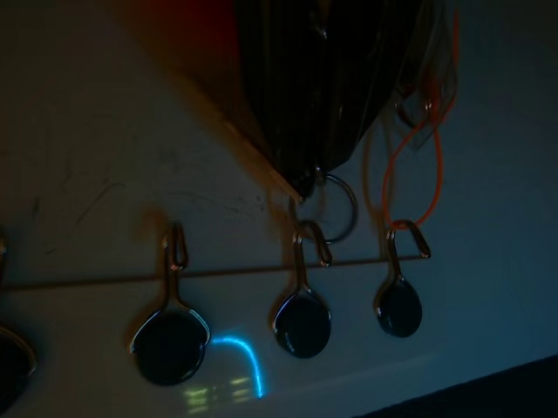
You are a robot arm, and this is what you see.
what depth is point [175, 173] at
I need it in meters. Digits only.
0.11
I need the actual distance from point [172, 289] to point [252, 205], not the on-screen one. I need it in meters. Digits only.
0.04
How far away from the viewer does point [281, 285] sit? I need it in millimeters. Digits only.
119
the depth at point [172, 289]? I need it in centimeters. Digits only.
10
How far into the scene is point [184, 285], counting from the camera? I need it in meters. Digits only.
0.11
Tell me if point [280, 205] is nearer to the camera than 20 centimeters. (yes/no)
Yes.
